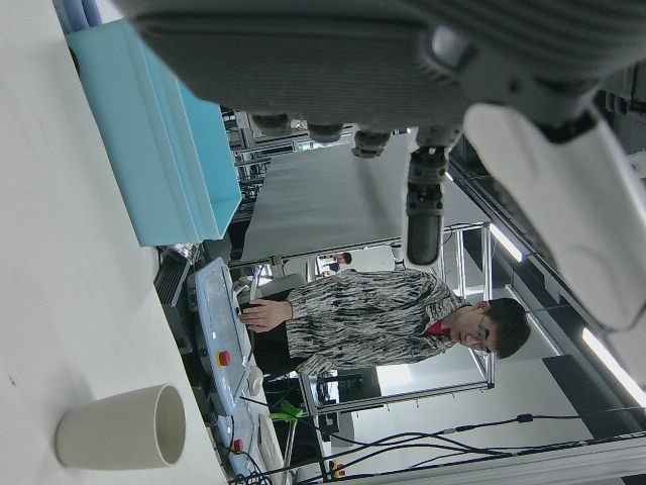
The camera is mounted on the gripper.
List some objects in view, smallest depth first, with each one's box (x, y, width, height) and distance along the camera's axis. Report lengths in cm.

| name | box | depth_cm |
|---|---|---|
| beige cup | [56, 384, 130, 86] | 42.5 |
| light blue box | [67, 20, 174, 226] | 64.1 |
| red emergency stop button | [217, 351, 14, 16] | 91.0 |

